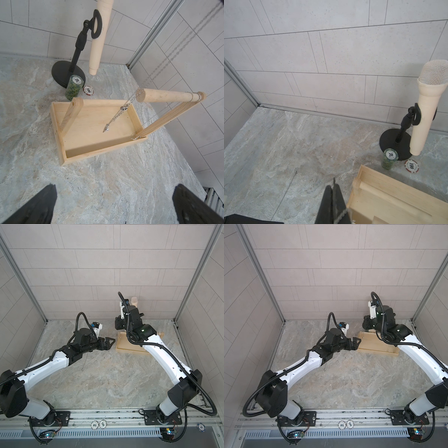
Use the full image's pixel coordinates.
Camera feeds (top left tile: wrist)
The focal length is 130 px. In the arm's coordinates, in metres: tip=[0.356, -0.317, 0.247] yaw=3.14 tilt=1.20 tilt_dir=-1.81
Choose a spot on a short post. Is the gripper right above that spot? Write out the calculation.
Short post: pixel (71, 116)
Going straight down, the gripper lands at: (54, 209)
Gap right in the image ≈ -0.027 m, after correcting for the viewing angle (in raw pixels, the point is right of the landing spot)
Gap up in the image ≈ 0.136 m
Image right, in the arm's axes = (cos(yaw), sin(yaw)) = (cos(3.14), sin(3.14)) = (-1.000, 0.002)
Image up, in the arm's axes = (-sin(yaw), cos(yaw)) = (-0.002, -1.000)
Move = gap right · image right + gap up · image up = -0.027 · (-1.000, 0.002) + 0.136 · (-0.002, -1.000) = (0.027, -0.136) m
New position = tip + move = (0.356, -0.317) + (0.027, -0.136) = (0.383, -0.453) m
Length of the move = √(0.027² + (-0.136)²) = 0.139 m
Lined up (within 0.02 m)? 0.139 ≥ 0.02, so no
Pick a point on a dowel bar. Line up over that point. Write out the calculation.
Dowel bar: pixel (167, 95)
Going straight down, the gripper lands at: (54, 209)
Gap right in the image ≈ 0.089 m
Gap up in the image ≈ 0.129 m
Image right, in the arm's axes = (cos(yaw), sin(yaw)) = (cos(3.14), sin(3.14)) = (-1.000, 0.002)
Image up, in the arm's axes = (-sin(yaw), cos(yaw)) = (-0.002, -1.000)
Move = gap right · image right + gap up · image up = 0.089 · (-1.000, 0.002) + 0.129 · (-0.002, -1.000) = (-0.089, -0.129) m
New position = tip + move = (0.356, -0.317) + (-0.089, -0.129) = (0.267, -0.446) m
Length of the move = √((-0.089)² + (-0.129)²) = 0.157 m
Already lined up (within 0.02 m)? 0.157 ≥ 0.02, so no
